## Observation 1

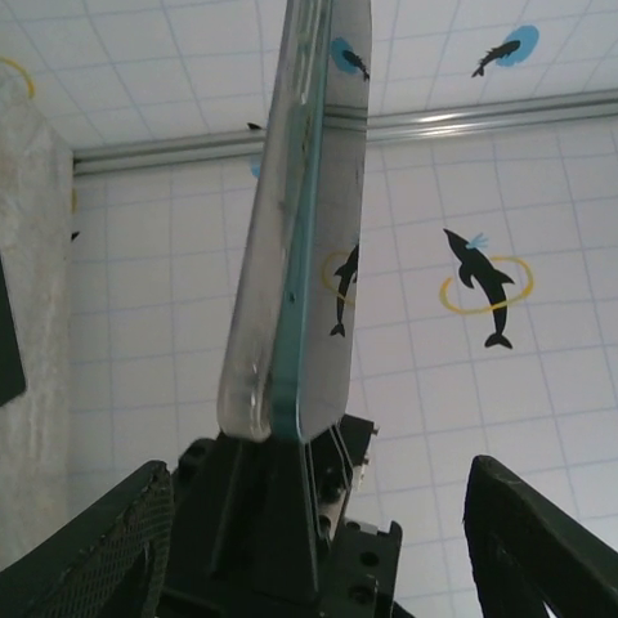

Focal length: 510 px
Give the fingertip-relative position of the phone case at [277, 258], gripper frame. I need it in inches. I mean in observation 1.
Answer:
left: 0.4, up: 1.2, forward: 1.6
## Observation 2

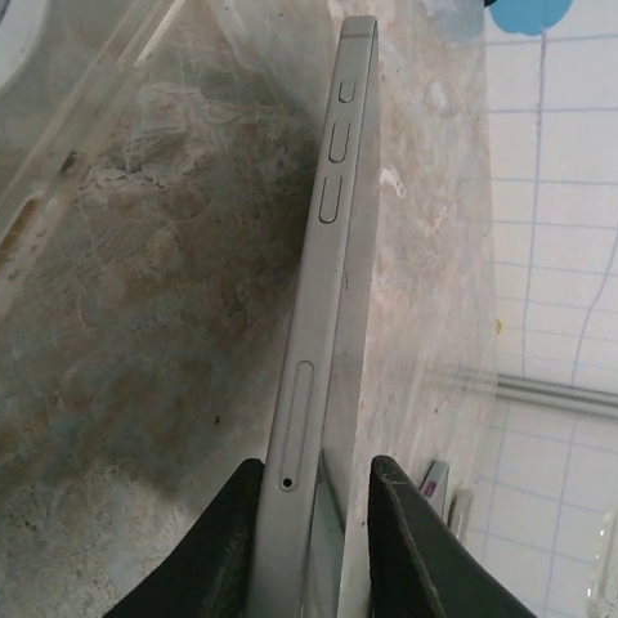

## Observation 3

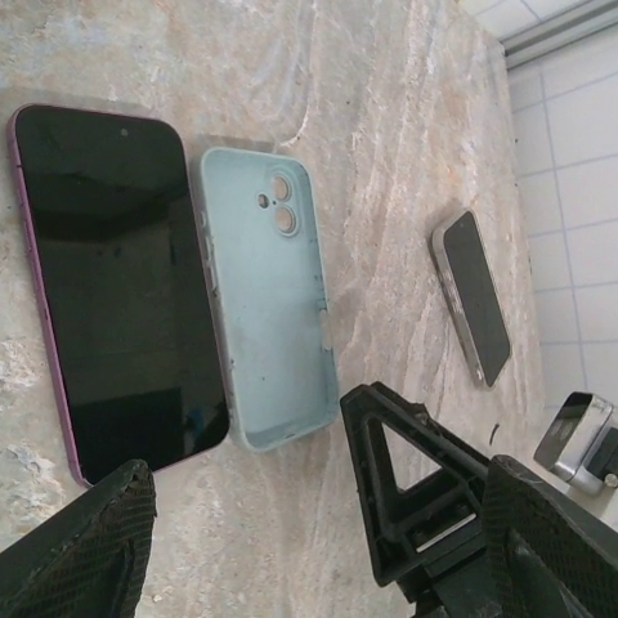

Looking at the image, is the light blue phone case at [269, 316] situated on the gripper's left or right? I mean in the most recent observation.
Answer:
left
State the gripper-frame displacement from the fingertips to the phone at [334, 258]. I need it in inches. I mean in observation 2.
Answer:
right: 0.1, up: 1.5, forward: 0.7
